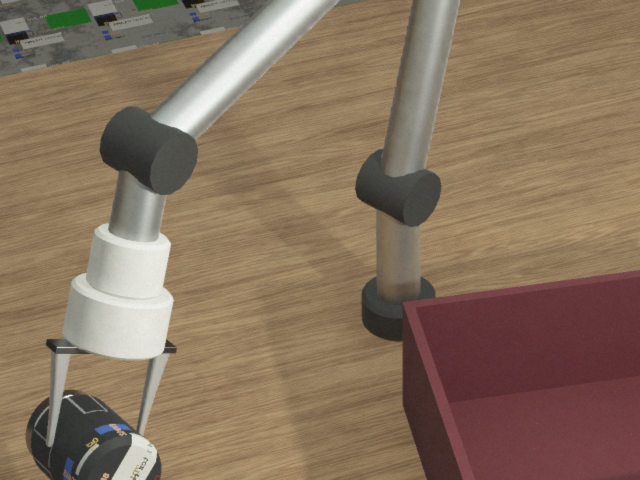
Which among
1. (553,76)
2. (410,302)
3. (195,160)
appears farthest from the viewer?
(553,76)

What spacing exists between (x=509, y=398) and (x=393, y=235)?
0.18 metres

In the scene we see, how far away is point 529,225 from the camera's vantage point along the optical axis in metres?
2.25

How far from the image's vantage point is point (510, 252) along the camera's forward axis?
2.22 m

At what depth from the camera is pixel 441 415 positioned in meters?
1.86

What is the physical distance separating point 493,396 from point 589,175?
36.0cm

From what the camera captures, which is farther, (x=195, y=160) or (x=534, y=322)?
(x=534, y=322)

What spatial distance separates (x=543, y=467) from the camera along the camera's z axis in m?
1.98

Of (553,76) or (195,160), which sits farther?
(553,76)

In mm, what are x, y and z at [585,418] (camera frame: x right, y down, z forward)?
(237, 159, 2024)

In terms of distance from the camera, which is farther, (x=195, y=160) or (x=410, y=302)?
(x=410, y=302)

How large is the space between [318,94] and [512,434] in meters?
0.57

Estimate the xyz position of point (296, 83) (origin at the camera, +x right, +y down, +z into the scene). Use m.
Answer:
(-0.026, -0.170, 2.465)

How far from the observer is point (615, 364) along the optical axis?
2054mm

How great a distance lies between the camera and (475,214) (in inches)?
89.40

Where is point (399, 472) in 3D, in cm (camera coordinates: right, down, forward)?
(6.9, 20.3, 197.9)

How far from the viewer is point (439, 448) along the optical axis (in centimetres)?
188.6

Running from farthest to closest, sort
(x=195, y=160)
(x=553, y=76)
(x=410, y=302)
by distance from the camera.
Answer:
(x=553, y=76) → (x=410, y=302) → (x=195, y=160)

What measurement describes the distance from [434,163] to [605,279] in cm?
39.0

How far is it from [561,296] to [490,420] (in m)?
0.13

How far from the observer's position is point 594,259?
220.9 cm

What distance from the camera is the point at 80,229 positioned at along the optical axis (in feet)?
7.43

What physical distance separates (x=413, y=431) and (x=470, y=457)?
5.7 centimetres
